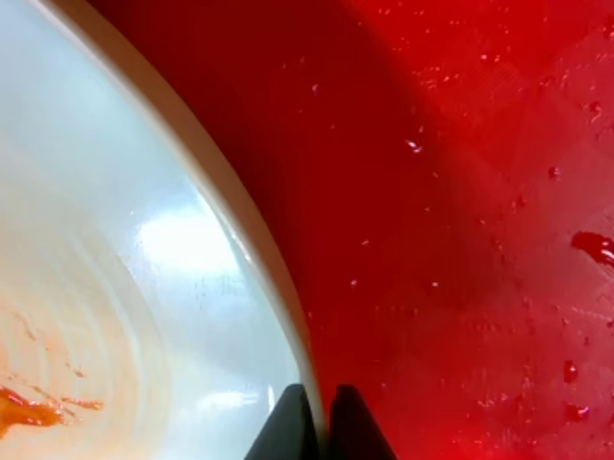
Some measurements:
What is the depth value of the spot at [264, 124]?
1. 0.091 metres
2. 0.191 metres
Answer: 1
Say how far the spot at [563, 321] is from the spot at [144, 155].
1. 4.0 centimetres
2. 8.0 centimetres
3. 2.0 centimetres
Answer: 2
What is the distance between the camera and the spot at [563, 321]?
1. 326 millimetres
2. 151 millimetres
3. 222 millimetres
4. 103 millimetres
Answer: 4
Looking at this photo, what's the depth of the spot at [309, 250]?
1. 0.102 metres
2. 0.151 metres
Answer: 1
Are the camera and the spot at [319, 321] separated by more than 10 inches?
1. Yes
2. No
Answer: 2
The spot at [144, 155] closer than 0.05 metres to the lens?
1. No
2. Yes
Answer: 1
